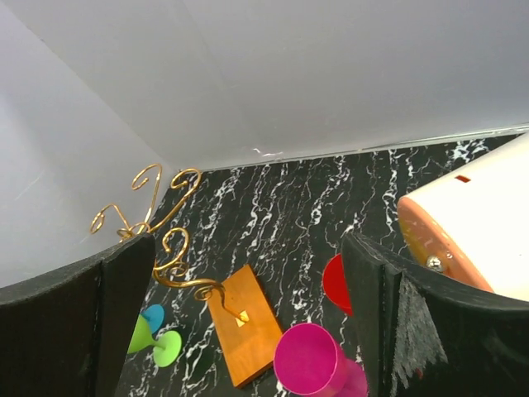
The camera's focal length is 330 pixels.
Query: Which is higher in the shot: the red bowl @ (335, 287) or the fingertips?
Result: the fingertips
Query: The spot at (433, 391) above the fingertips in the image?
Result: no
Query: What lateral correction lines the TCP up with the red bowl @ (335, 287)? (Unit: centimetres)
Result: 10.8 centimetres right
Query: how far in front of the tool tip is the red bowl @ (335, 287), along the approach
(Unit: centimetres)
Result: 11.2 centimetres
